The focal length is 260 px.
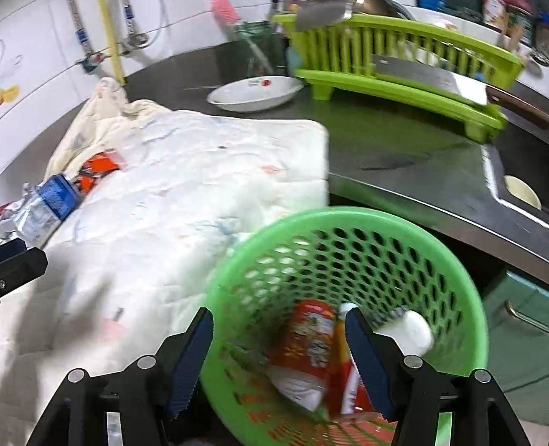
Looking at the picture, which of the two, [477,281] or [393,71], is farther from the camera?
[393,71]

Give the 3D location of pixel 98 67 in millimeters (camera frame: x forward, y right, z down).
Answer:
(450, -443, -410)

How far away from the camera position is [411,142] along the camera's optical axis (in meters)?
0.324

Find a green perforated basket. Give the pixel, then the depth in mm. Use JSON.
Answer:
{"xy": [344, 238], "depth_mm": 296}

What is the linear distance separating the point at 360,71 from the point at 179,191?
35.0 cm

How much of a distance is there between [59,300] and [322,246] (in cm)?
32.0

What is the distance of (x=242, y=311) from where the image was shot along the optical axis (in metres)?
0.269

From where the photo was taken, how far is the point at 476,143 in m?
0.319

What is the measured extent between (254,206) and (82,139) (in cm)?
49.2

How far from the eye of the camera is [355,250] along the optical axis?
1.001 feet

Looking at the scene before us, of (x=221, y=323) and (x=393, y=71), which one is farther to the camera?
(x=393, y=71)

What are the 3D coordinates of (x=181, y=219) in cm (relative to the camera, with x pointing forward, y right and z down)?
(24.7, -9.3, -0.5)

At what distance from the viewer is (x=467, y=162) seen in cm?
28.4

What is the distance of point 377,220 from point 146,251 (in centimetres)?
24.4

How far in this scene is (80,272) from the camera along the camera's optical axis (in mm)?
219

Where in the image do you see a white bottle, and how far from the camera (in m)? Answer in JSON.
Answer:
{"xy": [411, 331], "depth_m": 0.232}

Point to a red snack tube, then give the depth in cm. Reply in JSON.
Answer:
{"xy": [307, 351], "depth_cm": 29.8}

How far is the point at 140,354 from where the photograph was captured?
185 millimetres

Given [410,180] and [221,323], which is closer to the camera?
[221,323]

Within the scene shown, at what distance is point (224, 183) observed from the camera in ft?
0.896
